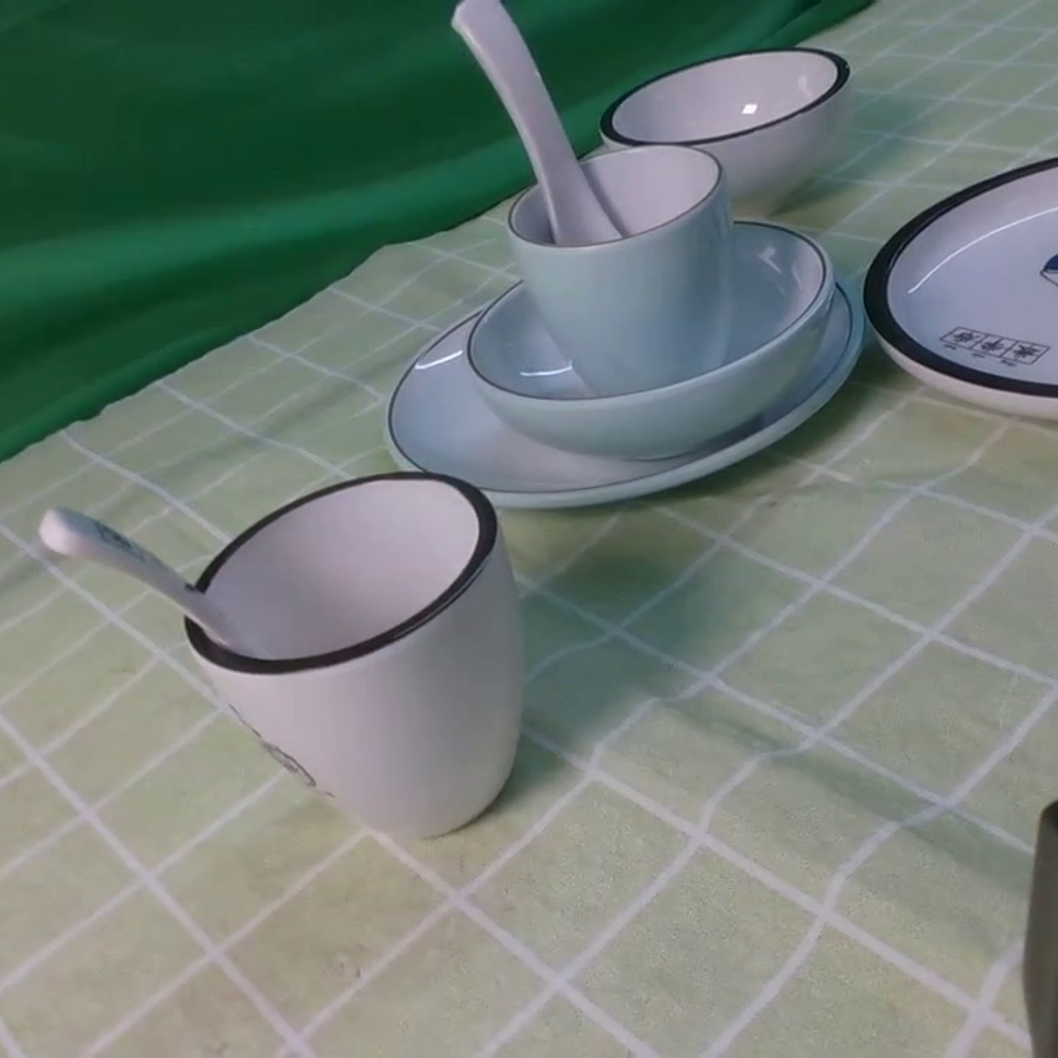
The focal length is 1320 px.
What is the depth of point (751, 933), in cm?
29.7
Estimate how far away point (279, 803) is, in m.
0.37
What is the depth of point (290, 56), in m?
0.62
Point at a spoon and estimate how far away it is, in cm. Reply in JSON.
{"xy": [75, 534], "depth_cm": 27.8}
